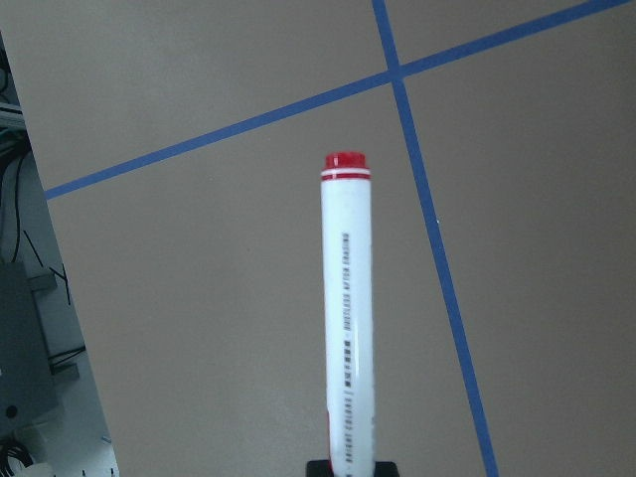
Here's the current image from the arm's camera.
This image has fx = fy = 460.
Query: The spot at (546, 453) — depth in inches? Answer in JSON.
Result: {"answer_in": 15.2}
Query: If I'm looking through this camera, how far away is the spot at (595, 273) in inches? Answer in JSON.
Result: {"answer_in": 14.2}
Query: Estimate how far from the lens the spot at (519, 237) is. Measure in inches. Answer in JSON.
Result: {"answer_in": 14.7}
Query: How far into the scene is the spot at (67, 271), counting from the camera in inches? Answer in JSON.
Result: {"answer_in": 20.1}
